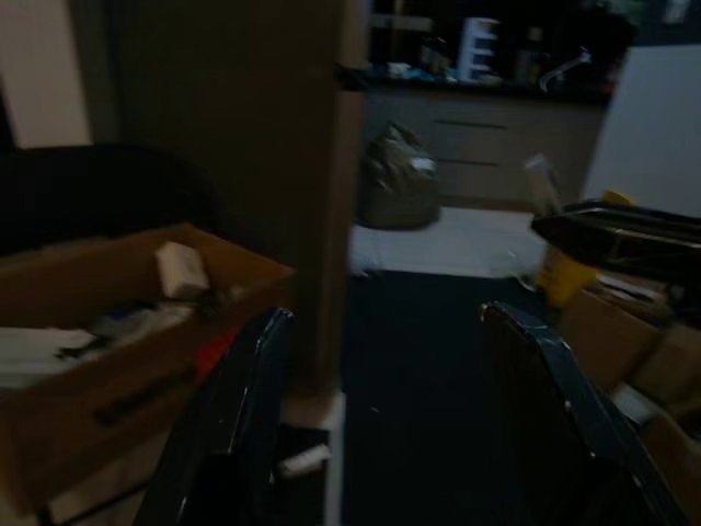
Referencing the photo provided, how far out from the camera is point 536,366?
0.273 feet

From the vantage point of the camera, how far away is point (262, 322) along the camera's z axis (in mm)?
93

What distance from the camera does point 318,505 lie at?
939 mm

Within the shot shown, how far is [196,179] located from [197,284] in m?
0.273

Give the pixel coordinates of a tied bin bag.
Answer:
(399, 181)

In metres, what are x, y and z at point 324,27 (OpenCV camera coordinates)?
(-0.059, -0.445, 0.873)

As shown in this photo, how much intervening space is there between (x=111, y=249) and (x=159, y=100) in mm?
337

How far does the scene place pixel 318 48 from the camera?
887mm

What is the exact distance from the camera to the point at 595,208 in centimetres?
21.3

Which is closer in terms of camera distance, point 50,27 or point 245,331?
point 245,331

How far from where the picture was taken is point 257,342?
0.087 m

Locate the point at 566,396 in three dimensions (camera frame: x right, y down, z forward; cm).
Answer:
(3.5, 2.3, 7.4)

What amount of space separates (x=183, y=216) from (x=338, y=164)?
34.4cm

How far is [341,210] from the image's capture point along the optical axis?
1025 mm

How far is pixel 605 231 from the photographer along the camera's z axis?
204 millimetres

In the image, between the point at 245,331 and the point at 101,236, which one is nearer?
the point at 245,331

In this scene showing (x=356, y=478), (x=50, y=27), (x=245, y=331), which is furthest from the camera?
(x=356, y=478)

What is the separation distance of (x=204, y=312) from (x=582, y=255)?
1.744 feet
